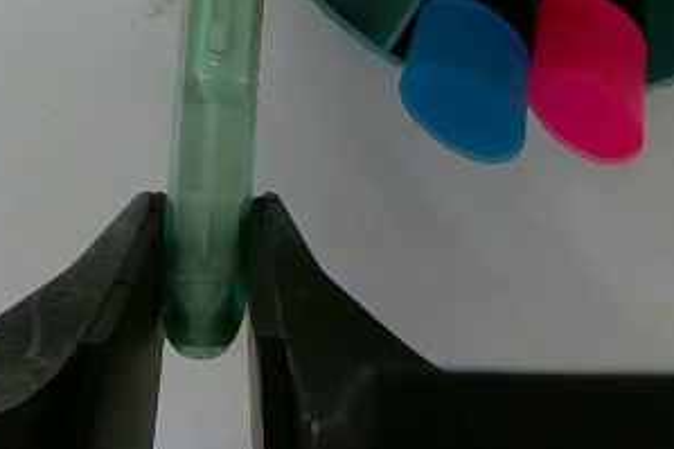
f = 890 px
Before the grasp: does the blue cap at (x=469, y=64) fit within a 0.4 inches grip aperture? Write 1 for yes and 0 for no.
0
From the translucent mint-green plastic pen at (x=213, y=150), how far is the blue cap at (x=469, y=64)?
Straight line: 2.3 inches.
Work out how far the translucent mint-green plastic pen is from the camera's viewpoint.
It's 5.2 inches away.
